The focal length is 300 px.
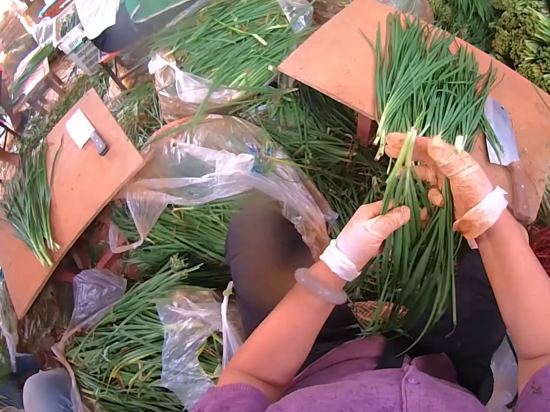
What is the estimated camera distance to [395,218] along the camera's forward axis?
327 millimetres

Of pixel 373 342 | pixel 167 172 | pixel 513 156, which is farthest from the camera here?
pixel 167 172

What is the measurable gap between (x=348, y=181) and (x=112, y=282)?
0.697 metres

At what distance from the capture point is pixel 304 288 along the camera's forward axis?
0.356 meters

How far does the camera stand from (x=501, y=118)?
49.9 centimetres

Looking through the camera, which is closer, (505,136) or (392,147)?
(392,147)

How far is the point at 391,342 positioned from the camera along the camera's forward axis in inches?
15.17

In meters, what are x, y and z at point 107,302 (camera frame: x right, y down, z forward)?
(-0.441, 0.263, 0.665)

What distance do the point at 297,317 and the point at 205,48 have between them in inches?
30.77

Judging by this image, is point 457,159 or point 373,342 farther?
point 373,342

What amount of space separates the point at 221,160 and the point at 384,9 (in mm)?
623

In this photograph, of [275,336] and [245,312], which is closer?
[275,336]

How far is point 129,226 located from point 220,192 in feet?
1.124

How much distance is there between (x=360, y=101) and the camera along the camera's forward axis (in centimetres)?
58.3

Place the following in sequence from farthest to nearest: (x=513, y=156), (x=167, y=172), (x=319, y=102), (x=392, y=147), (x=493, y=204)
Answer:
(x=319, y=102)
(x=167, y=172)
(x=513, y=156)
(x=392, y=147)
(x=493, y=204)

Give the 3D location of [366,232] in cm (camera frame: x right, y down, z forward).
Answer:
(10.5, 3.1, 33.3)

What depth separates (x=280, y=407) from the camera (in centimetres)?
25.2

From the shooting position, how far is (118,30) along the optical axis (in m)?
0.928

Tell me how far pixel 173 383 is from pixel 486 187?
0.641m

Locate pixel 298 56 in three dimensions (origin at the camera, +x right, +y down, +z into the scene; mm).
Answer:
(53, -364, 658)

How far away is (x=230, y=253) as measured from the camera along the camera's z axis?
548 mm

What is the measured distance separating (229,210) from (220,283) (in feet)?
0.681

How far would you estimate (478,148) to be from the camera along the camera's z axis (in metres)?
0.499
